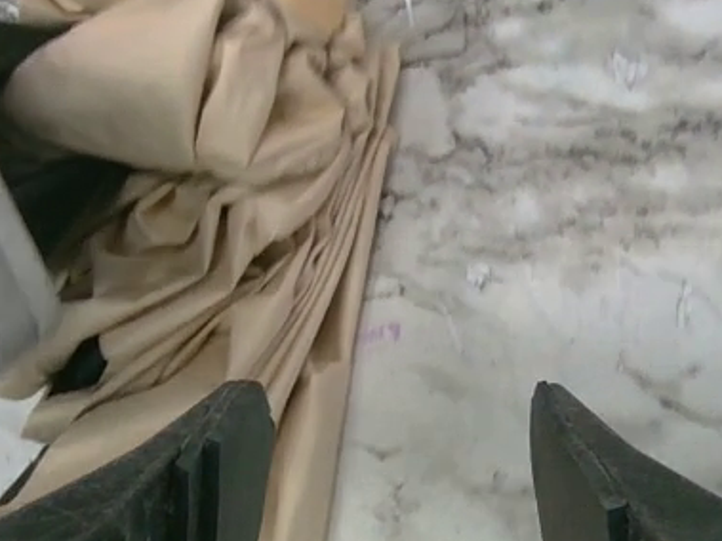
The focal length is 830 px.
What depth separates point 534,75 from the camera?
0.232 m

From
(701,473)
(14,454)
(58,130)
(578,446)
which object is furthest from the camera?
(14,454)

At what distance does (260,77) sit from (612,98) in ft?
0.306

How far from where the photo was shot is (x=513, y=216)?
0.758 feet

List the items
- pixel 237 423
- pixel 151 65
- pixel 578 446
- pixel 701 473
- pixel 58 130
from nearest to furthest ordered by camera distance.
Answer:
1. pixel 578 446
2. pixel 237 423
3. pixel 701 473
4. pixel 151 65
5. pixel 58 130

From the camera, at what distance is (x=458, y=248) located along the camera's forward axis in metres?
0.241

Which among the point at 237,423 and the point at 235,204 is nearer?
the point at 237,423

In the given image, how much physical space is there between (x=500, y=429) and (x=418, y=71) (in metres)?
0.111

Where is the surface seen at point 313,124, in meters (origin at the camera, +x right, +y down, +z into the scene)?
(-0.012, -0.040, 0.229)

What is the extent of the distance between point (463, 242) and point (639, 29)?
7.5 cm

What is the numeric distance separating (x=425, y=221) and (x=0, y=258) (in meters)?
0.132

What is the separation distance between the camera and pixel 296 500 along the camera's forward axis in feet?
0.803

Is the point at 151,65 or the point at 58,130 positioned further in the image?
the point at 58,130

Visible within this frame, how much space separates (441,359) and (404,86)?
0.280ft

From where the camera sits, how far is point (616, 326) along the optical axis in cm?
21.0

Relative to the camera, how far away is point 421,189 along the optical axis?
0.820 feet

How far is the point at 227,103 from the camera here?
0.216m

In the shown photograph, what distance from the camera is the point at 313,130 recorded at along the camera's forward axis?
229 mm

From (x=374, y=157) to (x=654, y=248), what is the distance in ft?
0.293

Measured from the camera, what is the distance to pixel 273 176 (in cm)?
23.0

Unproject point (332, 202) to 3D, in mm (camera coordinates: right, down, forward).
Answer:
(-8, -20, 247)

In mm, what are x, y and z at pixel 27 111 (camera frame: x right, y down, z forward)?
(-90, -43, 234)

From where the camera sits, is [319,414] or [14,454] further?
[14,454]
